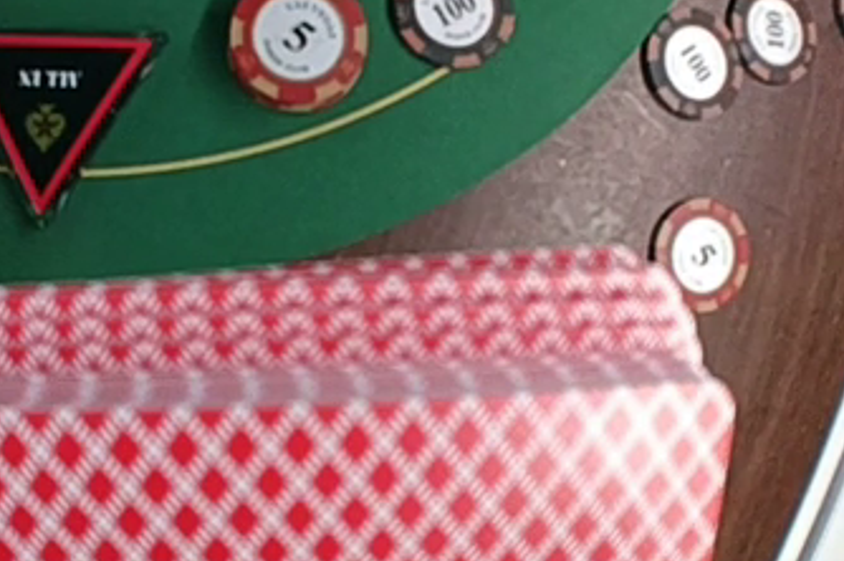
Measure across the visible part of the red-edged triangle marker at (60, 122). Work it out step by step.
Real size ≈ 5.0 cm
Endpoints: (60, 36), (60, 203)
Size in the image = 203 - 36 = 167 px
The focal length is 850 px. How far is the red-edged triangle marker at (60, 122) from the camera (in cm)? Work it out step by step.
Distance = focal length × real size / size in the image = 850 × 5.0 / 167 = 25.4 cm
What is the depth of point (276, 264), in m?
0.261
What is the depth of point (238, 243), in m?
0.259
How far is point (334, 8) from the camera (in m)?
0.241
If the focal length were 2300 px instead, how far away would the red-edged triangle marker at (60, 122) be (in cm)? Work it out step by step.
Distance = focal length × real size / size in the image = 2300 × 5.0 / 167 = 68.9 cm
